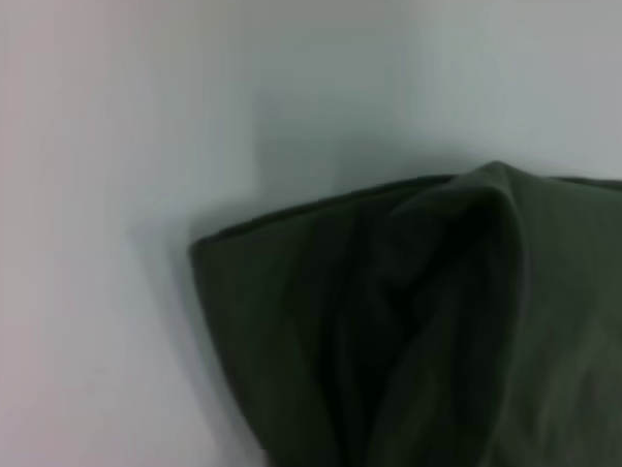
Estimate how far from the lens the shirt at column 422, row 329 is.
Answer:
Depth: 7.5 inches.
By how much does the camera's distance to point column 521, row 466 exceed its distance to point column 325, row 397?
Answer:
I'd say 1.9 inches.
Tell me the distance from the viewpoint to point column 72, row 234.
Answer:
About 5.9 inches from the camera.
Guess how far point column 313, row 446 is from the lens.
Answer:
Depth: 7.1 inches.
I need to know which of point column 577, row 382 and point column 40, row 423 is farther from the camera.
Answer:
Point column 577, row 382 is more distant.
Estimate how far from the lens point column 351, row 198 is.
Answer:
I'd say 7.8 inches.
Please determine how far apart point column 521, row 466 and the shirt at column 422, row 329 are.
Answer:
My estimate is 3.3 inches.
